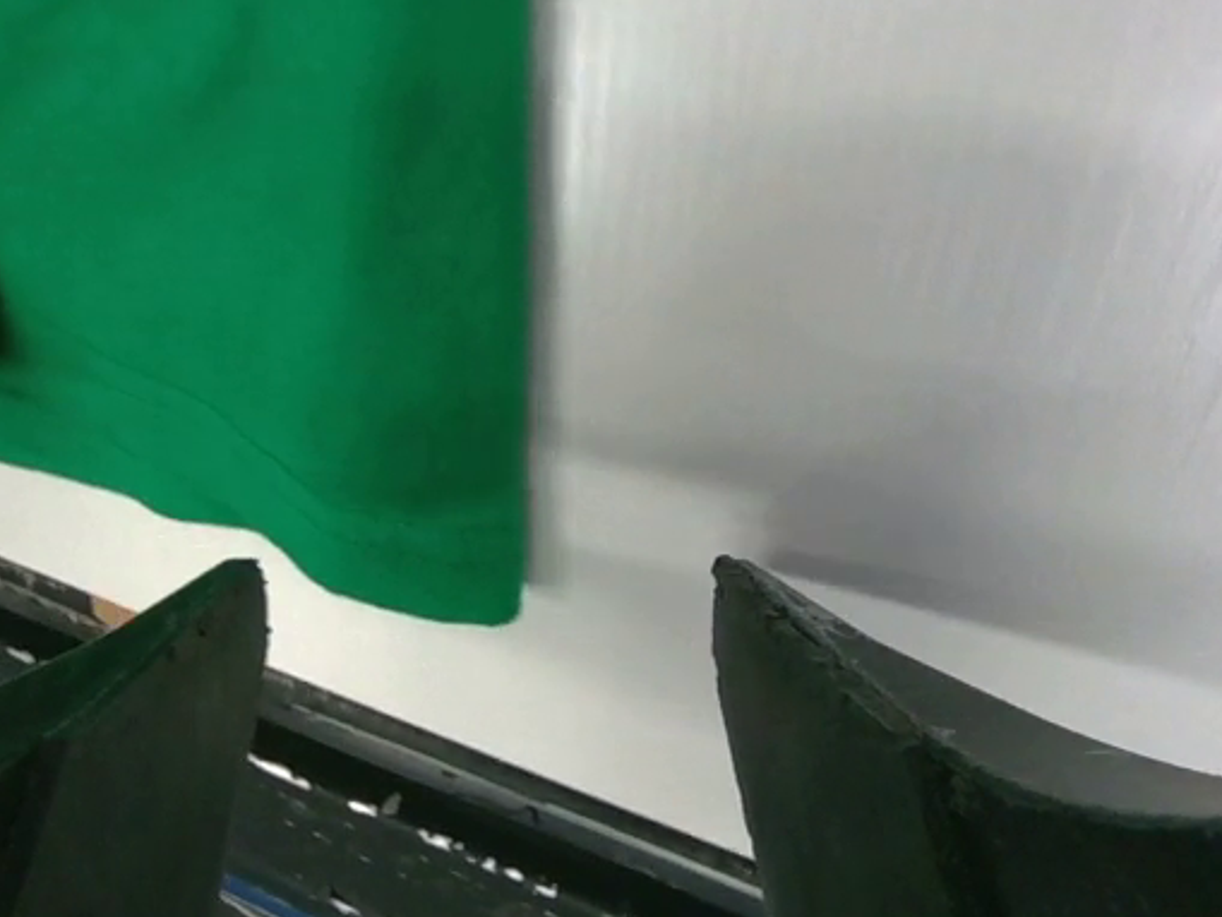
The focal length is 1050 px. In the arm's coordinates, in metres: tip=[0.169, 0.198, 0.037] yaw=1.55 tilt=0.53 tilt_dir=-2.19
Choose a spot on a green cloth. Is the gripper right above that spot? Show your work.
Green cloth: at (438, 562)
Going straight down, the gripper lands at: (552, 505)
Offset right in the image ≈ -0.019 m
Offset up in the image ≈ -0.013 m
Image right, in the arm's axes = (cos(yaw), sin(yaw)) = (cos(1.55), sin(1.55)) = (0.021, 1.000)
Image up, in the arm's axes = (-sin(yaw), cos(yaw)) = (-1.000, 0.021)
Move = offset right × image right + offset up × image up = -0.019 × (0.021, 1.000) + (-0.013) × (-1.000, 0.021) = (0.013, -0.019) m
Goal = tip + move = (0.169, 0.198) + (0.013, -0.019) = (0.182, 0.179) m
Length of the move = √(0.013² + (-0.019)²) = 0.023 m
Lined up (within 0.02 m)? 0.023 ≥ 0.02, so no
